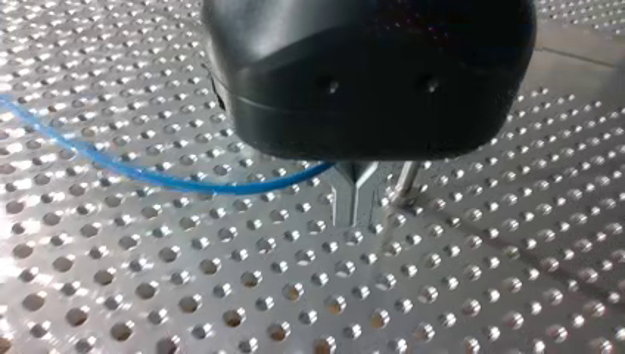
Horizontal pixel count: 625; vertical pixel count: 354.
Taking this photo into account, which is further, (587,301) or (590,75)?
(590,75)

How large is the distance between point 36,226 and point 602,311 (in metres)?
0.276

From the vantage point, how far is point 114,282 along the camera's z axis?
20.0 centimetres

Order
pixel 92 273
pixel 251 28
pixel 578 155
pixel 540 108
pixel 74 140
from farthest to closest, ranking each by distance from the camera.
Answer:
pixel 540 108, pixel 578 155, pixel 74 140, pixel 92 273, pixel 251 28

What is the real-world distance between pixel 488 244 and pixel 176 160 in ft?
0.583

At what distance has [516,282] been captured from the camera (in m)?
0.225

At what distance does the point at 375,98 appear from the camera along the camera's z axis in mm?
79

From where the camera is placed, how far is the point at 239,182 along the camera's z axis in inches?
9.71

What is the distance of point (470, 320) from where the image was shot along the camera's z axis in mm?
207

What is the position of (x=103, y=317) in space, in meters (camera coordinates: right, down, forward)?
(-0.089, 0.053, 0.188)

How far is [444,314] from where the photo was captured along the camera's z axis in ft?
0.677

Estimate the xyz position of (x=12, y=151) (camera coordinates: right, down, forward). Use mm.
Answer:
(-166, -22, 244)

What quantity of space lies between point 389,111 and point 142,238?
0.560 feet

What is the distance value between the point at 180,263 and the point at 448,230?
139 mm

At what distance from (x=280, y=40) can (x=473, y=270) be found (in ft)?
0.613

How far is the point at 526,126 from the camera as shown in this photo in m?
0.314

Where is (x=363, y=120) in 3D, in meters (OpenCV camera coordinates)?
(0.009, -0.013, 0.083)

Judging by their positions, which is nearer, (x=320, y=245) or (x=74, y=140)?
(x=320, y=245)

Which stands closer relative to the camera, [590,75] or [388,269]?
[388,269]

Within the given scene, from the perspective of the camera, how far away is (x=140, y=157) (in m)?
0.251

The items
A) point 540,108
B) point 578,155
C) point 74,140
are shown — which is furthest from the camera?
point 540,108

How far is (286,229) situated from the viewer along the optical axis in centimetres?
22.9

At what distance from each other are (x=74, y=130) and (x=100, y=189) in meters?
0.051
